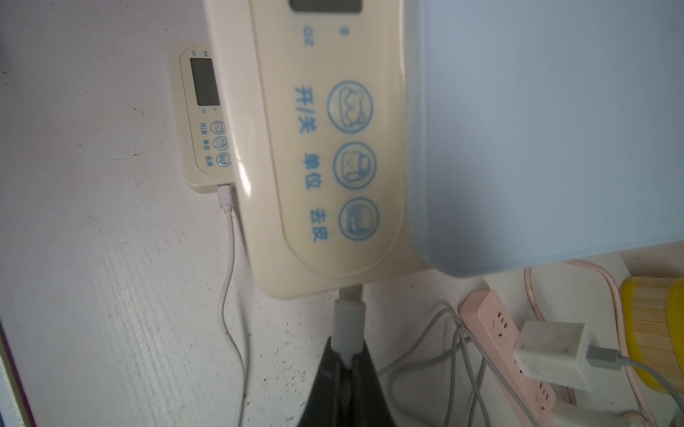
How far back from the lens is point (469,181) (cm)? 6.2
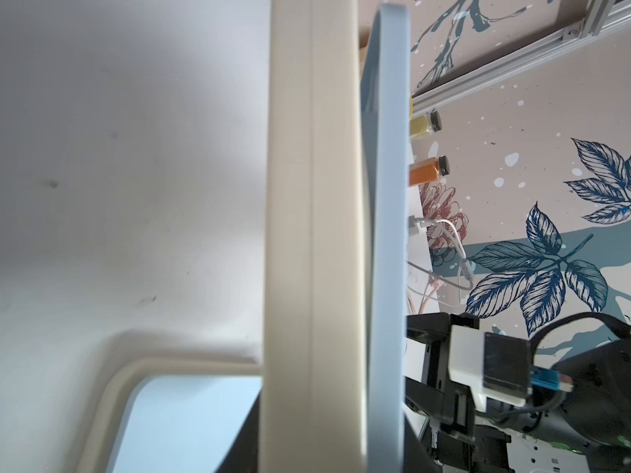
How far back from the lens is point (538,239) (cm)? 68.5
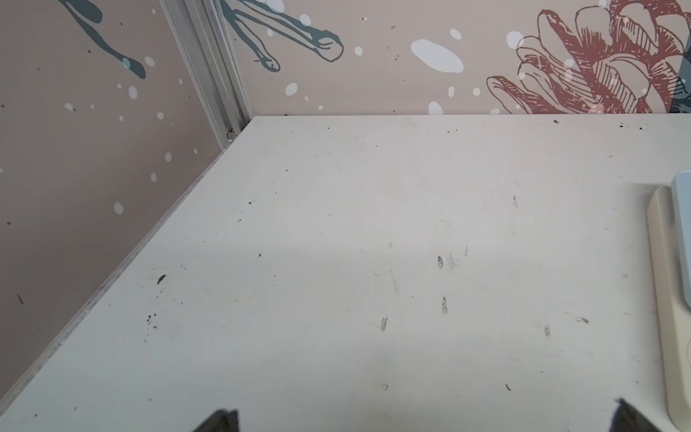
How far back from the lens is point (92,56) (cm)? 37.1
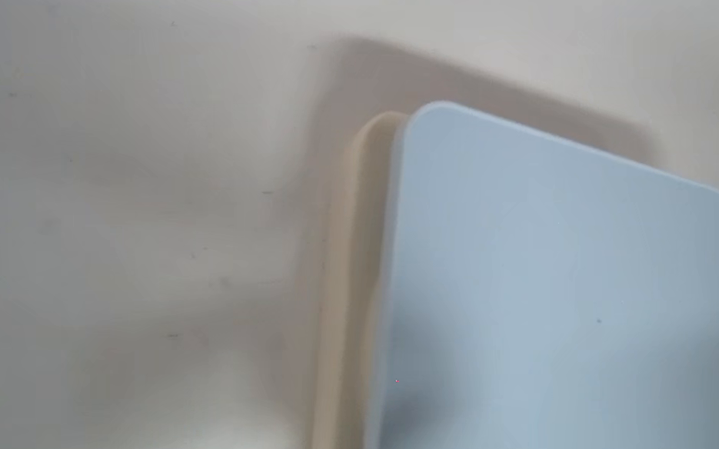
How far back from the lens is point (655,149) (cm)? 20.3
